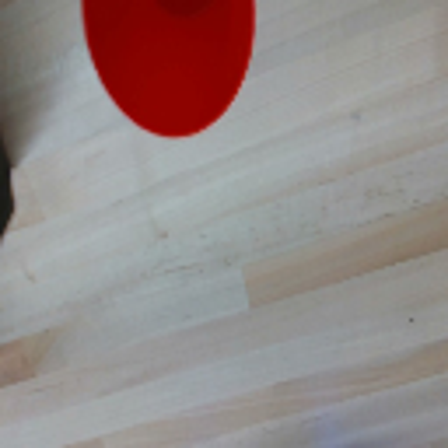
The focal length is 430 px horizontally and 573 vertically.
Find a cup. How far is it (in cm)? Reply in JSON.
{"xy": [169, 61], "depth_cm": 22.4}
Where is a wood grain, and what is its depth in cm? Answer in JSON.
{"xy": [246, 299], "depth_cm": 35.7}
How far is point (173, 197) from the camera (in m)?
0.317
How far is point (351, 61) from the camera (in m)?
0.277
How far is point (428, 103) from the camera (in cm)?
29.0
